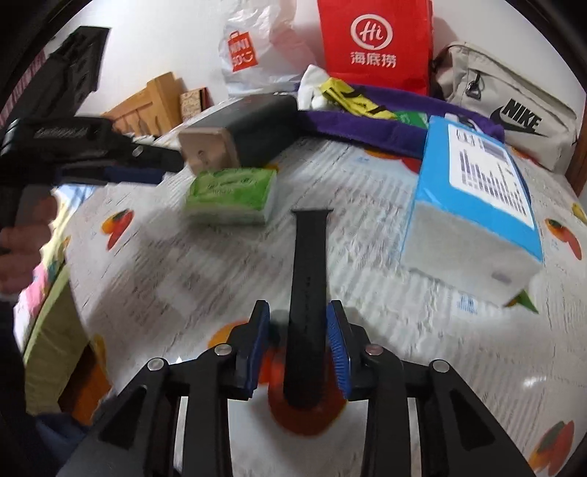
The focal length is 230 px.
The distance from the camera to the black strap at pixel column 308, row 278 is 13.7 cm.
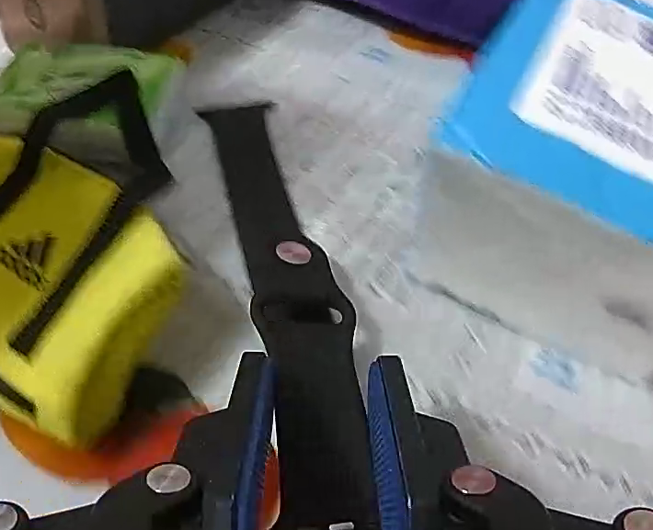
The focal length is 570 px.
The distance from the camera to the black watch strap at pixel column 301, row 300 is 13.2 cm.
